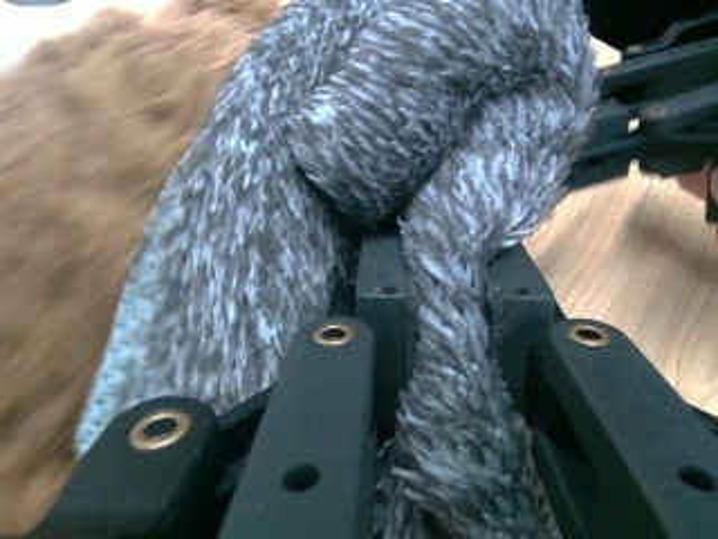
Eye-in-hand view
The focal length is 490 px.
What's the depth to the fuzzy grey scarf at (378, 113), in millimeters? 95
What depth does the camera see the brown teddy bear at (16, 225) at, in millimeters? 212
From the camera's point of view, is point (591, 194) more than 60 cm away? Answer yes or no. no
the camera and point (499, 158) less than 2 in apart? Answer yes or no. no
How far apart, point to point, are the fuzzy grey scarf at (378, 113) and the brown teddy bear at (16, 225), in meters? 0.186
